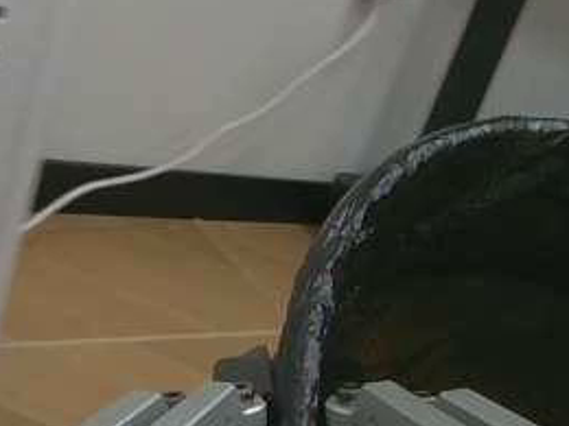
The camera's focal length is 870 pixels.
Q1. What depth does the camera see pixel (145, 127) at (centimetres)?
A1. approximately 94.9 centimetres

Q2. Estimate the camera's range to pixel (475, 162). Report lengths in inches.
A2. approximately 11.0 inches

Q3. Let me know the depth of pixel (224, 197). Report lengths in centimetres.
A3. approximately 105.2 centimetres

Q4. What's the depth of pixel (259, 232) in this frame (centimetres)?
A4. approximately 107.6 centimetres

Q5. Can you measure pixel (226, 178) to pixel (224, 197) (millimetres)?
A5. approximately 26 millimetres

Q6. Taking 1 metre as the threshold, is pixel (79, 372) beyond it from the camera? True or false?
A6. false

